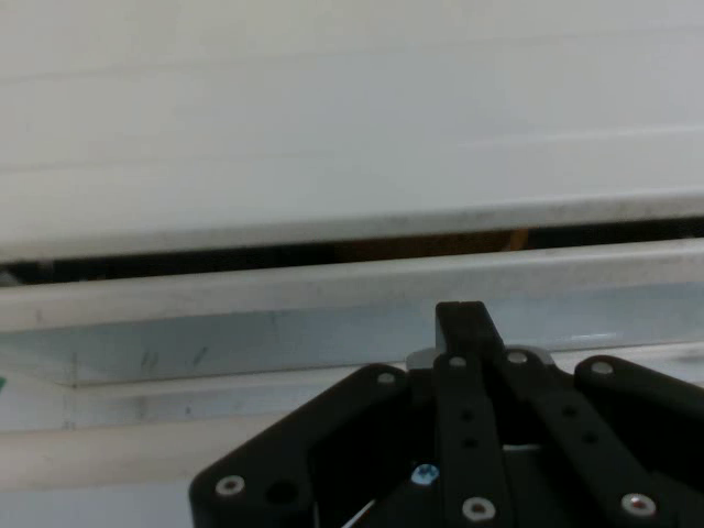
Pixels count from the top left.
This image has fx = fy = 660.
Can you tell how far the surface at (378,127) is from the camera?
7.4 inches.
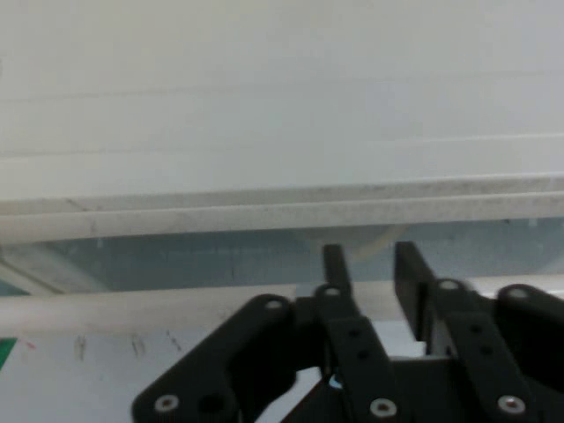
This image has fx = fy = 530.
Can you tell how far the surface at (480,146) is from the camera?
9.6 inches.
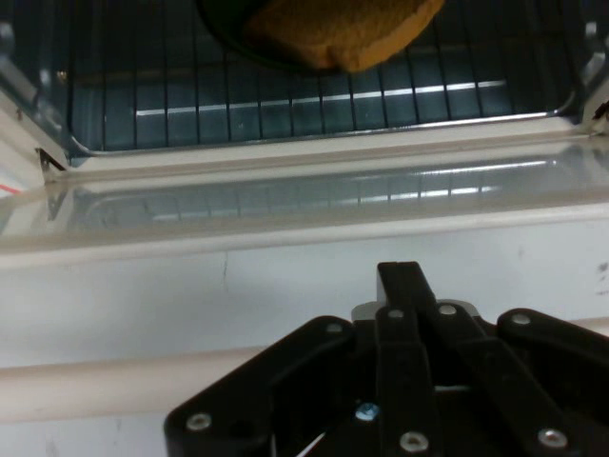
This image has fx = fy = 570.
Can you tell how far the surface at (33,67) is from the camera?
15.5 inches.
